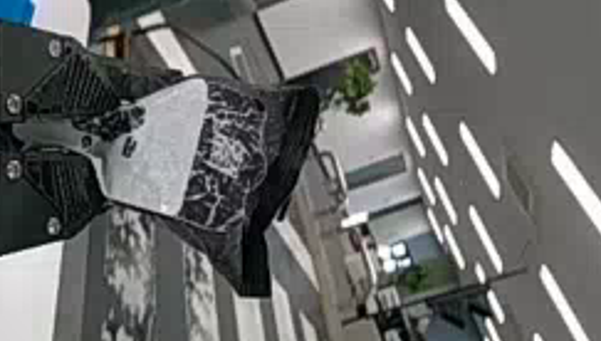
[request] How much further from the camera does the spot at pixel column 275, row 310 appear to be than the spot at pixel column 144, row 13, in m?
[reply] 2.87 m.
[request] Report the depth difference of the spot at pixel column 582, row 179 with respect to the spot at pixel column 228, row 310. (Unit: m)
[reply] 0.83 m.
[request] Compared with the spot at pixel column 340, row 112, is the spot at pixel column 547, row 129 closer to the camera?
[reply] Yes.
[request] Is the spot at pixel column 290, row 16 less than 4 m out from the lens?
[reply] No.
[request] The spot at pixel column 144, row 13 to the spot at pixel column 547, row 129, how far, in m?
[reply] 3.89 m.
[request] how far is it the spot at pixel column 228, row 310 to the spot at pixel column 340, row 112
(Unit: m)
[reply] 5.85 m.
